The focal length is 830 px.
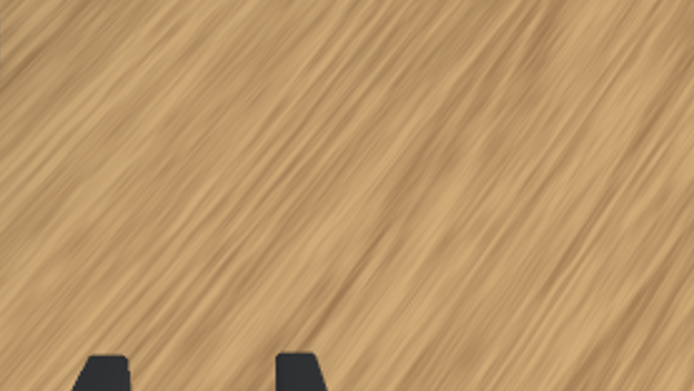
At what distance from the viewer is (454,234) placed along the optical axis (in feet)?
0.819

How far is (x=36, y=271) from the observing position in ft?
0.721

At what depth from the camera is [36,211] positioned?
8.85 inches

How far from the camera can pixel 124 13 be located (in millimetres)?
249

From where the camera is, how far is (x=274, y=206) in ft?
0.788

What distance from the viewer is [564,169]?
0.866 ft

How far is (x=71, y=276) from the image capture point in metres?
0.221
